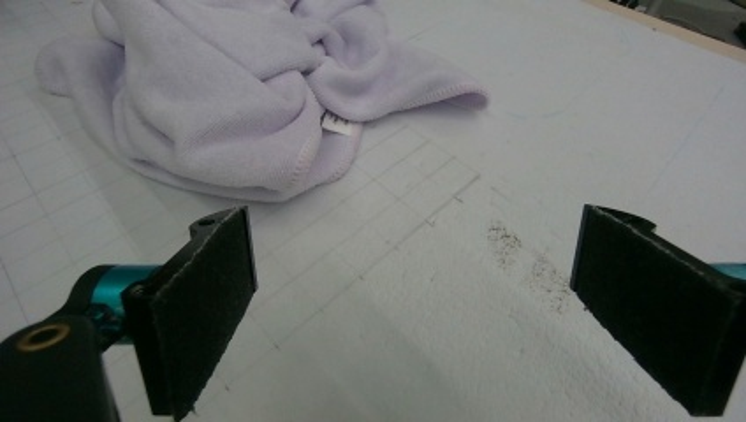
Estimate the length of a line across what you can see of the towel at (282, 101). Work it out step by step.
True size ~ 23.4 cm
Edges: (74, 101), (440, 101)
Size in pixels = 440 - 74 = 366 px
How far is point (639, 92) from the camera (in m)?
0.279
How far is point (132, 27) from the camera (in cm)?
20.2
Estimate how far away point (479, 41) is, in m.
0.315
